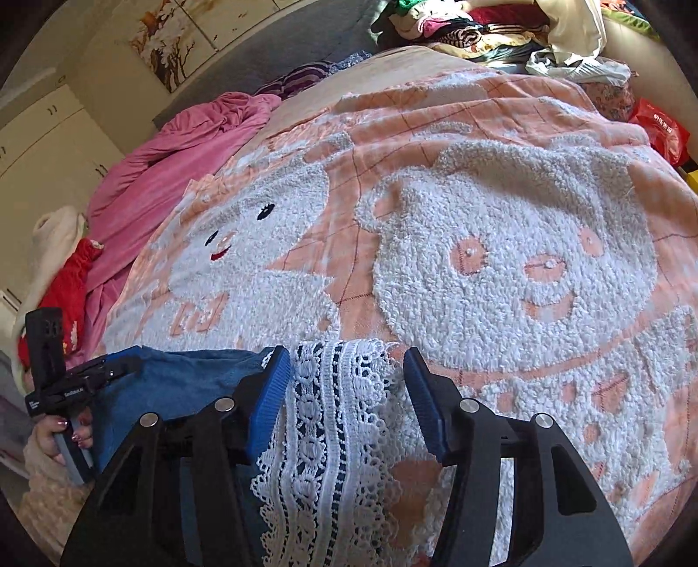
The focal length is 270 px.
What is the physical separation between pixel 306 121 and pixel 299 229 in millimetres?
479

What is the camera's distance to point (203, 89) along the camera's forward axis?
1.48 m

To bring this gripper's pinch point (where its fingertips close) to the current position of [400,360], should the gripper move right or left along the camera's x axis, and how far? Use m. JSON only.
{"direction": "right", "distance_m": 0.026}

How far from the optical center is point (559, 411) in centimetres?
8.0

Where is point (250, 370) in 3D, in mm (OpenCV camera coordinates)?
(-59, 52, 152)

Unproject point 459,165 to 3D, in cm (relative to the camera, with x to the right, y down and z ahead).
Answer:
(8.9, -9.5, 18.1)

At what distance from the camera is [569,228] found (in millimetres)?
119

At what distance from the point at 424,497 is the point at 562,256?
0.14 metres

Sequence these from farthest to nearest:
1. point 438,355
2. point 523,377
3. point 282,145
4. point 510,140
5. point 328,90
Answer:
point 328,90 → point 282,145 → point 510,140 → point 438,355 → point 523,377

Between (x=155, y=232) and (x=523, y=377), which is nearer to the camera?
(x=523, y=377)

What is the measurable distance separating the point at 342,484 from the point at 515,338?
0.10 meters

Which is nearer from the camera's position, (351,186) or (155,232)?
(351,186)

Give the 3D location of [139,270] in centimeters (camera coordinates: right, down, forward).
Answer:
(-56.0, -4.3, 56.8)

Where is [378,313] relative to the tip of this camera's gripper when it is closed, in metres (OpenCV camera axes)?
(0.017, -0.021, 0.022)

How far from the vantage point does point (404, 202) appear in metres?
0.19

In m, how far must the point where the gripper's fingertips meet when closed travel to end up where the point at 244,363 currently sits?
0.08

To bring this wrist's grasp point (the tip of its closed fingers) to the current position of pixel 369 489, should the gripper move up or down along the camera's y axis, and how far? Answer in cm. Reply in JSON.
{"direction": "down", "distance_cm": 4.6}

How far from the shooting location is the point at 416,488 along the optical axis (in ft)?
0.29

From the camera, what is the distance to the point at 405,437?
0.11 meters

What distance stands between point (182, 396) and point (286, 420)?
0.363ft

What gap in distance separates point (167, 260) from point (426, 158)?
1.705 ft

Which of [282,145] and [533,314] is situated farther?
[282,145]

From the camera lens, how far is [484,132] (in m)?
0.22

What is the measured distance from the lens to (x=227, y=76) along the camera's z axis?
1.42 meters

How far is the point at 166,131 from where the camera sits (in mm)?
693

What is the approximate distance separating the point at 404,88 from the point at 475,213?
13.56 inches

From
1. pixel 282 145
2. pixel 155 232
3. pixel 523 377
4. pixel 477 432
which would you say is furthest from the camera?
pixel 155 232
